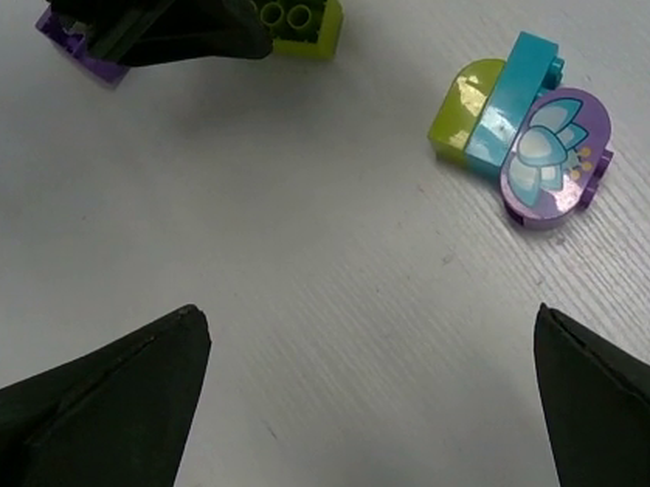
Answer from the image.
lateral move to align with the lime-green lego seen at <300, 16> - 0.047 m to the left
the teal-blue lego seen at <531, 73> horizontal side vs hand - Right
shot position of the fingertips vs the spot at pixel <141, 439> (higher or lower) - Higher
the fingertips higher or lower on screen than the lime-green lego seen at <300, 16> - Lower
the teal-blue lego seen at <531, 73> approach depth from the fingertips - 0.160 m
